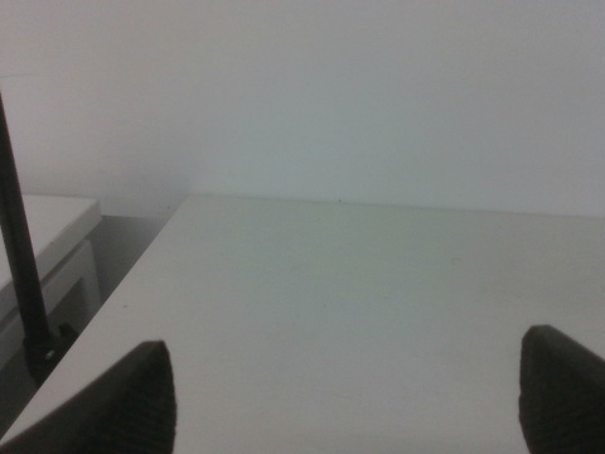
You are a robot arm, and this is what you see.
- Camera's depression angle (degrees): 25
